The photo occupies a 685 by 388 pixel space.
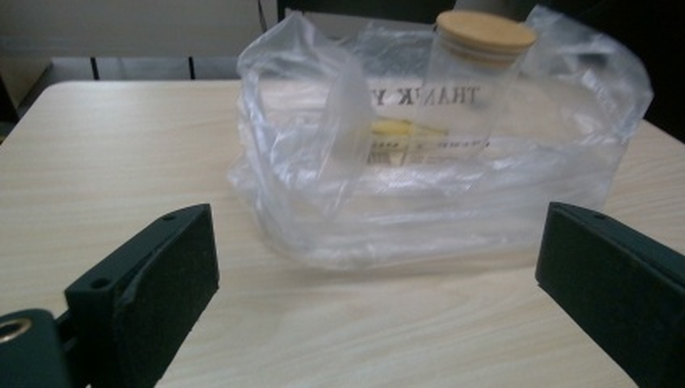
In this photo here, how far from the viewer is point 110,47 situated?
4.600 feet

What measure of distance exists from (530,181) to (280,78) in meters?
0.230

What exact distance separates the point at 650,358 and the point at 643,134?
58.0 centimetres

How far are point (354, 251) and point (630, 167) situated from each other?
38.3 cm

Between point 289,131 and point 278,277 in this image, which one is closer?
point 289,131

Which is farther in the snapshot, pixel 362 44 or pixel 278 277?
pixel 362 44

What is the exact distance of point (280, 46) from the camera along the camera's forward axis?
26.9cm

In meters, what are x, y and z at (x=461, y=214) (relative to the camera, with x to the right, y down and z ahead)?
(0.102, 0.018, 0.295)

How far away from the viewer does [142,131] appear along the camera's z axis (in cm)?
36.3

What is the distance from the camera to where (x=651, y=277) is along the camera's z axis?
63 millimetres

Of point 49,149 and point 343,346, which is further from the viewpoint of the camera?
point 49,149

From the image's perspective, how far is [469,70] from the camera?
9.28 inches

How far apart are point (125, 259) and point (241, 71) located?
0.226 meters

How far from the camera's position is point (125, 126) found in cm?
36.5

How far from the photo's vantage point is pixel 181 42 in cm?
143.9

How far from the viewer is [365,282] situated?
0.853ft

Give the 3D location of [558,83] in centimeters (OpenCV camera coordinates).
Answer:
(18.3, -9.3, 29.3)
